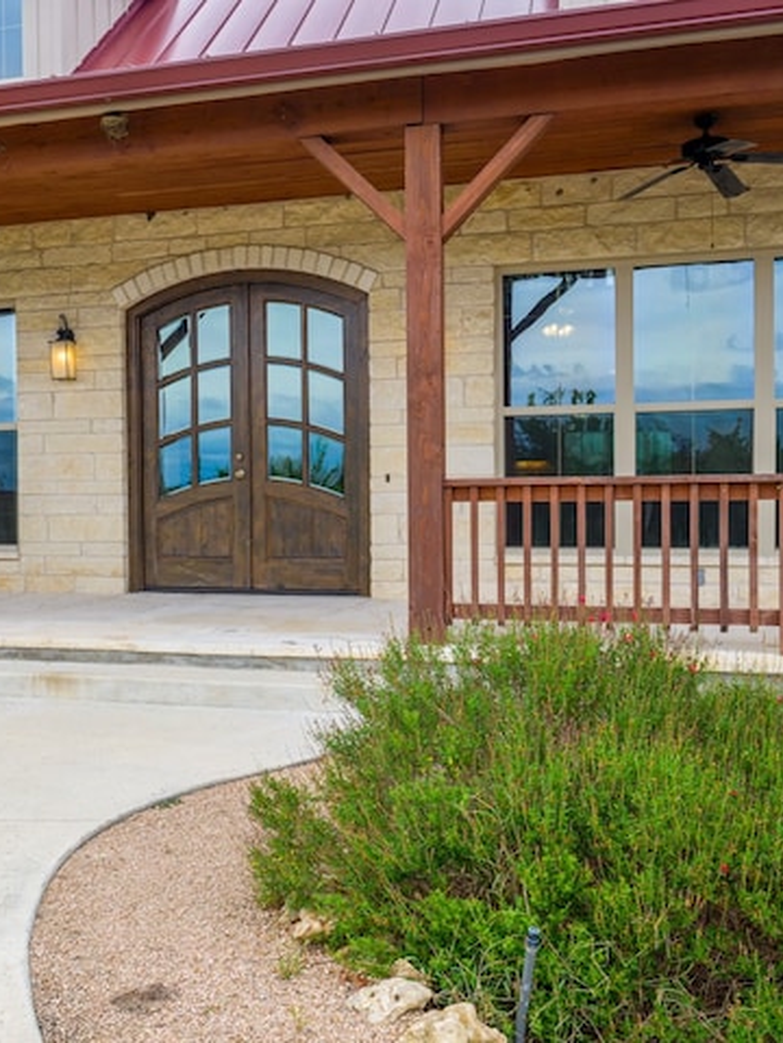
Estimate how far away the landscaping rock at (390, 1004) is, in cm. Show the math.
Edges: (357, 1012), (427, 986)
Actual span ≈ 16.4 cm
Span in pixels = sqrt((427 - 357)^2 + (1012 - 986)^2) = 75 px
Focal length ≈ 1060 px
Depth = focal length * actual span / span in pixels = 1060 * 16.4 / 75 = 231.8 cm
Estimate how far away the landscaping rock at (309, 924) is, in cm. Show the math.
Edges: (291, 926), (332, 926)
Actual span ≈ 10.3 cm
Span in pixels = 332 - 291 = 41 px
Depth = focal length * actual span / span in pixels = 1060 * 10.3 / 41 = 266.3 cm
